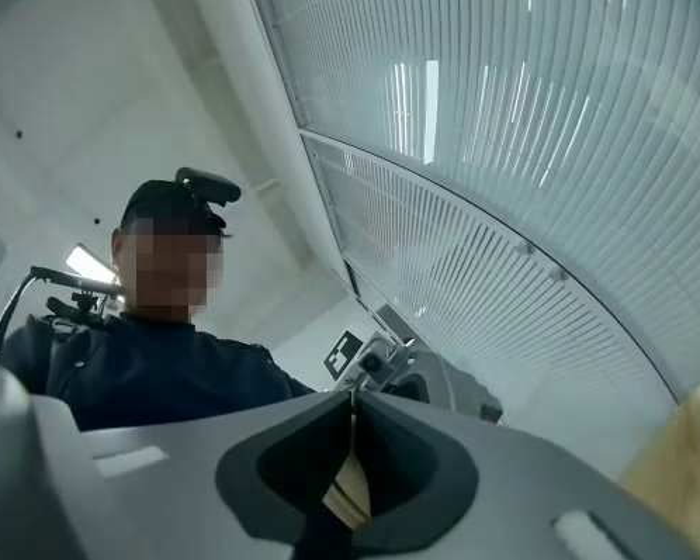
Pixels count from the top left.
> Estimate how far the surface at (x=243, y=317) lies from the surface at (x=256, y=163) in the physical scene. A rough figure will do.
210 centimetres.
> Need to know if the surface at (x=408, y=241) is further from the camera than the surface at (x=394, y=170). True or false?
True.
> What's the camera depth reading for the surface at (x=256, y=163)? A rough figure will do.
189 centimetres.
> What is the depth separation between the surface at (x=191, y=148) and the surface at (x=243, y=317), the farther of the two? A rough figure will do.
149 centimetres.
> Please tell me the depth of the surface at (x=273, y=242) as seen from the camera. A rough figure will do.
260 centimetres.
> Would you say the surface at (x=450, y=232) lies more than 50 centimetres from where the camera is? True or false?
True.
> how far is the surface at (x=273, y=242) from the surface at (x=191, y=148) in real life
A rough figure will do.
140 centimetres.
> How much is the distance from the surface at (x=450, y=232) to the surface at (x=394, y=170)? A rough figure will do.
28 centimetres.
